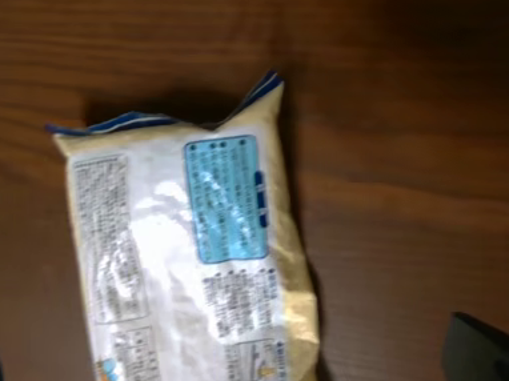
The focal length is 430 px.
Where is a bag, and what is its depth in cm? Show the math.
Pixel: (196, 283)
Opposite edges: (85, 301), (304, 259)
Size in the image = √((304 - 85)² + (301 - 259)²) = 223 px
True size ≈ 11.3 cm
Distance from the camera = focal length · true size / size in the image = 430 · 11.3 / 223 = 21.8 cm
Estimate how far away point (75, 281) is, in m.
0.272
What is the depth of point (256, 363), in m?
0.212
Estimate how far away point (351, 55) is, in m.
0.219
